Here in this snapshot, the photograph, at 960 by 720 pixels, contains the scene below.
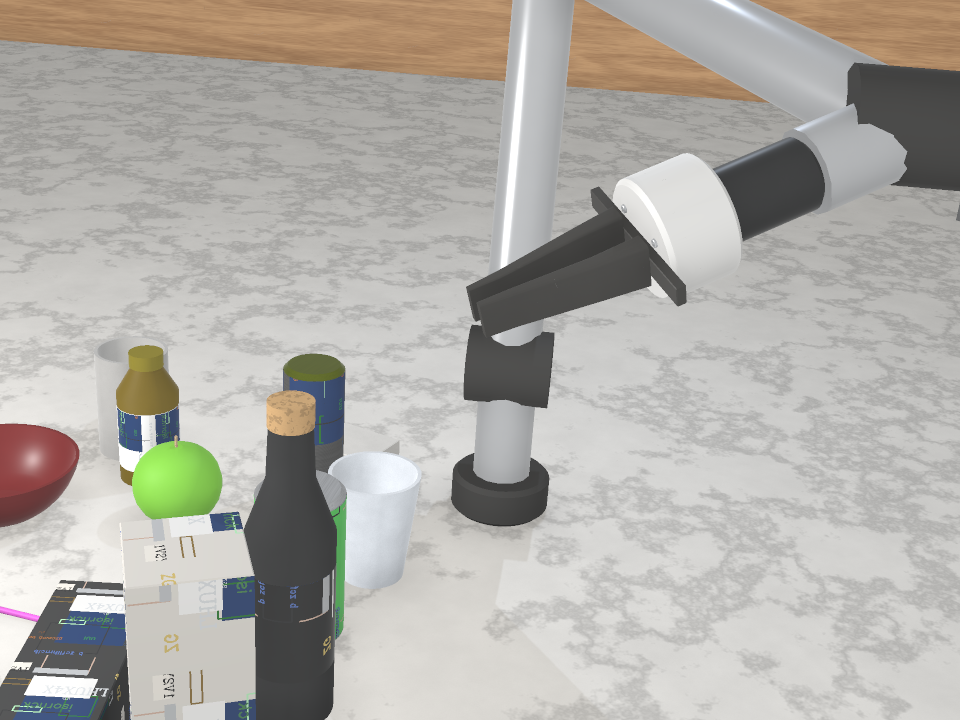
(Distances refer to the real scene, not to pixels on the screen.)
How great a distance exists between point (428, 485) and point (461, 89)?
196.1cm

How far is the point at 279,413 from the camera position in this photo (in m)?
0.754

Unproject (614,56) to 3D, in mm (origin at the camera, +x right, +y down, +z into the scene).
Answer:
(331, -747, 3047)

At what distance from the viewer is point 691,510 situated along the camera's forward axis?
1142 millimetres

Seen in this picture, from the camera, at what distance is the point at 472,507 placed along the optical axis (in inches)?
42.95

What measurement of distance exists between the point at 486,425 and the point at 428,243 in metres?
0.794

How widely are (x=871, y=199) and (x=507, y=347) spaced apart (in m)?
1.403

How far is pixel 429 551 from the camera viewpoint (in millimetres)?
1049

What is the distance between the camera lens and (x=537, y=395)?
1051mm

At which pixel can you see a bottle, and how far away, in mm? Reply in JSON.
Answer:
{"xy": [293, 570], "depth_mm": 780}

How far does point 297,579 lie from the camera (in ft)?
2.569

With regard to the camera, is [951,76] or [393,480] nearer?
[951,76]

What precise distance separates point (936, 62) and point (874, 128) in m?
2.533

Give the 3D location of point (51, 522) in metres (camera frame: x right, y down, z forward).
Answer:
(-0.364, 0.138, 1.053)

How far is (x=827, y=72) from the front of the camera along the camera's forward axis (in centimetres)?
73.4

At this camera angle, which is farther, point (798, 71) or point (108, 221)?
point (108, 221)

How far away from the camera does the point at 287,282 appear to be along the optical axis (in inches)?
64.57

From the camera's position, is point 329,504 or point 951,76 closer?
point 951,76
